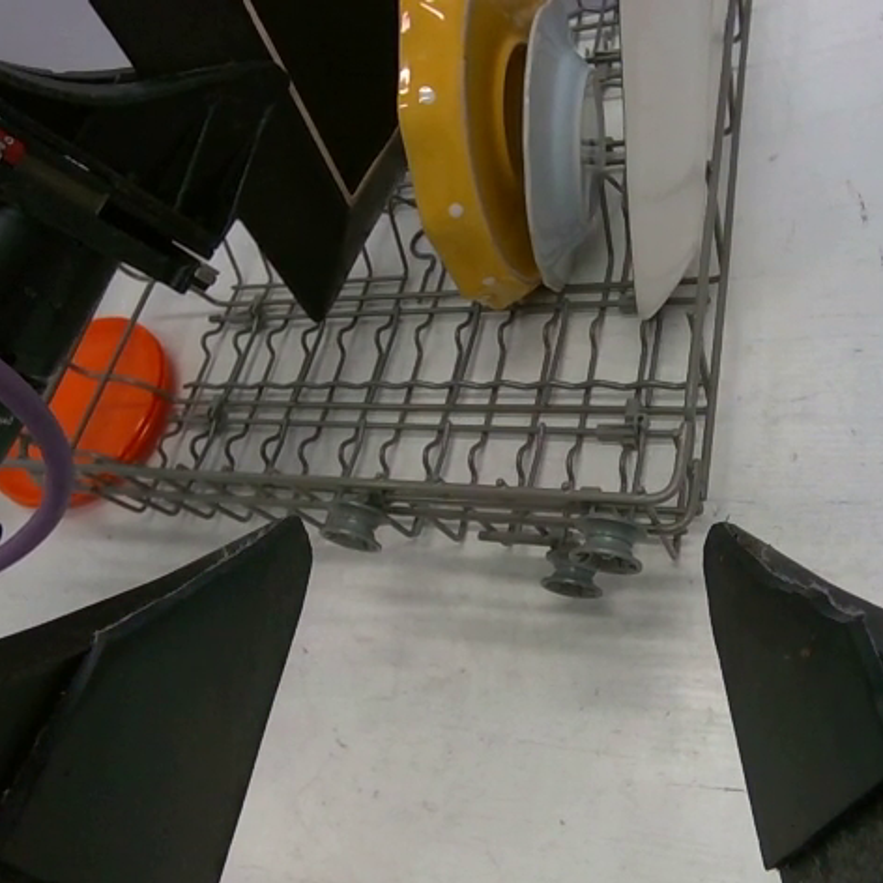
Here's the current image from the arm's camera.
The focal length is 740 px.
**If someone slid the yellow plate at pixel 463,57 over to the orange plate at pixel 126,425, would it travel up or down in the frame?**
down

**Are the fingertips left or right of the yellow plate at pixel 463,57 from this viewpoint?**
right

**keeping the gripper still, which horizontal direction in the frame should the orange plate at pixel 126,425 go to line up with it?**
right

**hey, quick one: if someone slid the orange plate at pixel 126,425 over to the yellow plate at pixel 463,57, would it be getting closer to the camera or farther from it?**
closer

